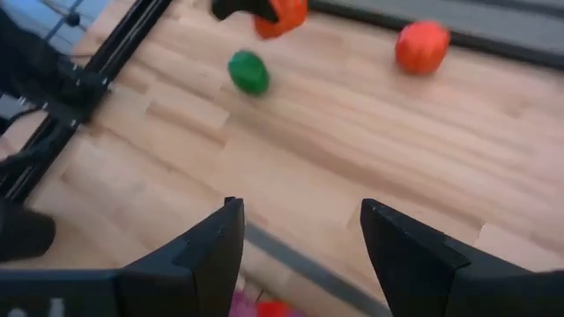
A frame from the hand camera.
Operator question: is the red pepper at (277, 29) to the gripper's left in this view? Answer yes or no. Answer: Yes
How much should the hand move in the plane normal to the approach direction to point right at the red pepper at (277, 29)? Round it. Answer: Left by 1 in, then up by 4 in
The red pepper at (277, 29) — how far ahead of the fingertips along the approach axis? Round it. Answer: 14 in
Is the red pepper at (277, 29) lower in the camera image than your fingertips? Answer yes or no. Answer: No
